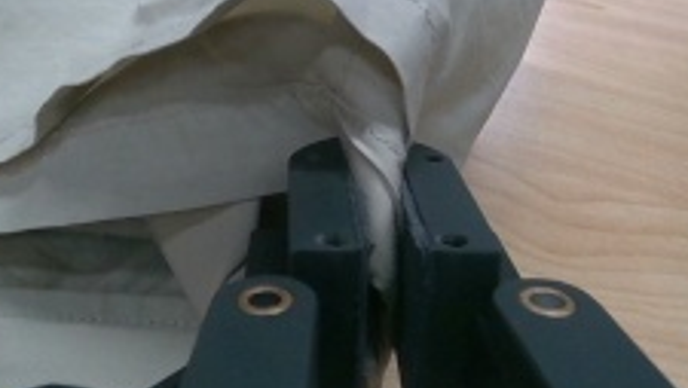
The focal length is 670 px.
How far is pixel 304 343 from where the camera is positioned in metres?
0.06

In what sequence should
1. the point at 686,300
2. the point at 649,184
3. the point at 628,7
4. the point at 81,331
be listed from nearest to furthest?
the point at 81,331, the point at 686,300, the point at 649,184, the point at 628,7

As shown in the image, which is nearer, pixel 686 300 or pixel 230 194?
pixel 230 194

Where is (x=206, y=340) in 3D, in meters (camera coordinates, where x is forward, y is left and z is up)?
(0.064, 0.013, -0.014)

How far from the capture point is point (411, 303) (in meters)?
0.08

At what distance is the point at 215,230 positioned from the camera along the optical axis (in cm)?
11.4

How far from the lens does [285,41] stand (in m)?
0.11

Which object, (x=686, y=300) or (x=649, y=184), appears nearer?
(x=686, y=300)

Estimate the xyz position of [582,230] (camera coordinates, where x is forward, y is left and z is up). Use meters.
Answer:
(0.213, -0.074, -0.011)

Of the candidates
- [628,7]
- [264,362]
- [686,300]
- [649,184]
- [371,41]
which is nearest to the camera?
[264,362]

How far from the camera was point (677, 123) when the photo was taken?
0.27 m

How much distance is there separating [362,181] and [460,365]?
0.095 feet

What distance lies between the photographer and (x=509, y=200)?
218 millimetres

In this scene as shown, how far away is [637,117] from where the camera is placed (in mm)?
269

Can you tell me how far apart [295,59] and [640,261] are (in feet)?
0.48

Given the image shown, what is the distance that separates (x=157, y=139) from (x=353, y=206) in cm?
4.4

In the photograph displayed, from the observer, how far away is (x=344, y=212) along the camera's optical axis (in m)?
0.08

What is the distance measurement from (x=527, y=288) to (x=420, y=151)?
0.04 meters

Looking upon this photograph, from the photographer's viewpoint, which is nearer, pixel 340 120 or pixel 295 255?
pixel 295 255

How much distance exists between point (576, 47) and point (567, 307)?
25.7cm

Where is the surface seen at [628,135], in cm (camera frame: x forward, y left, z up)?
(25.8, -10.8, 2.2)

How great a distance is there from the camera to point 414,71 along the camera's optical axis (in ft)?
0.34

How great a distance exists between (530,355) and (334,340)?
2.3cm
